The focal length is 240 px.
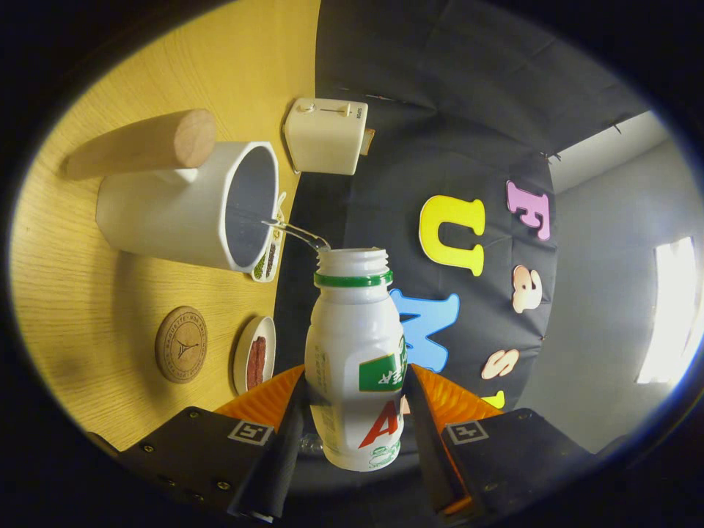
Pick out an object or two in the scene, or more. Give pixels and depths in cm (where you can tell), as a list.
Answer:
- white cup (187, 206): 9.5 cm
- wooden handle (143, 146)
- white toaster (326, 136): 51.9 cm
- white plastic bottle (354, 351): 10.0 cm
- round cork coaster (181, 343): 19.5 cm
- yellow wooden table (84, 292)

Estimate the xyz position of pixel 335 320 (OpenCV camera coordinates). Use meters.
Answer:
(-0.008, 0.029, 0.105)

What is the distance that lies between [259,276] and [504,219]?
1.049 meters

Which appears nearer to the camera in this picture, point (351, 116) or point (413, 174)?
point (351, 116)

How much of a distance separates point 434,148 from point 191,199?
1098mm

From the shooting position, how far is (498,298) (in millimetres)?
893

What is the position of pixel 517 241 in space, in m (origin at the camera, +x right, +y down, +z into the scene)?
(0.779, -0.131, 0.942)

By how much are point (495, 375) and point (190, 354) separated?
117.6 cm

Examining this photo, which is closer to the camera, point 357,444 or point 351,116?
point 357,444

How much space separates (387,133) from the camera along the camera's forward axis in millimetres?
902

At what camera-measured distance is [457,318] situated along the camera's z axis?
859 mm

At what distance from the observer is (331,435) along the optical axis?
0.106 metres

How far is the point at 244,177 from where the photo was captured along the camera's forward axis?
0.149m

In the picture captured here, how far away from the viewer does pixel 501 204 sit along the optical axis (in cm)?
95.2

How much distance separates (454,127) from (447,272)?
0.850 m

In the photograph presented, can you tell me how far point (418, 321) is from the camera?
836mm

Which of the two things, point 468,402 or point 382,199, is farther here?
point 382,199

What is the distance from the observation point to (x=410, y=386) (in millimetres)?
113
